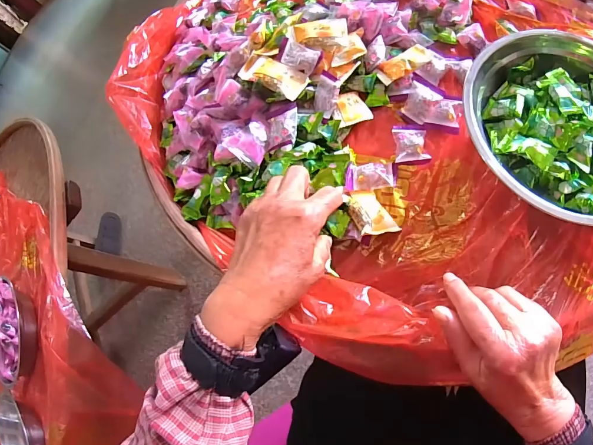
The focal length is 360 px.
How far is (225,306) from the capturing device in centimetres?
24.5

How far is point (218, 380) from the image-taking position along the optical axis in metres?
0.228

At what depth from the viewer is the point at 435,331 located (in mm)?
249

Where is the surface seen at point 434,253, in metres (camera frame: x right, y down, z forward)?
(0.121, 0.026, 0.302)

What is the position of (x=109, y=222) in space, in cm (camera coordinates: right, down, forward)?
(-77.1, -2.3, 133.7)

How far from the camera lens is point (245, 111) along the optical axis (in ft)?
1.286

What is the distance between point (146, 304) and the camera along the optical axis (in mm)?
1180

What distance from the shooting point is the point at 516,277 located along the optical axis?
0.276 m

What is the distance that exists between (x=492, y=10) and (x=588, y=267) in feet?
1.150

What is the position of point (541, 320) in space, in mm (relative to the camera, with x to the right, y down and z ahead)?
(172, 67, 207)

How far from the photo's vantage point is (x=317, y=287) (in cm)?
30.6

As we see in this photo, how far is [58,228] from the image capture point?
1.727ft

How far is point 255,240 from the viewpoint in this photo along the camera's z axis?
267 millimetres

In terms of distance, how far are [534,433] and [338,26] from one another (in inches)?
17.51

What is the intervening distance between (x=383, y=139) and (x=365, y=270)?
140 millimetres

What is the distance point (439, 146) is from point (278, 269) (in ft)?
0.694
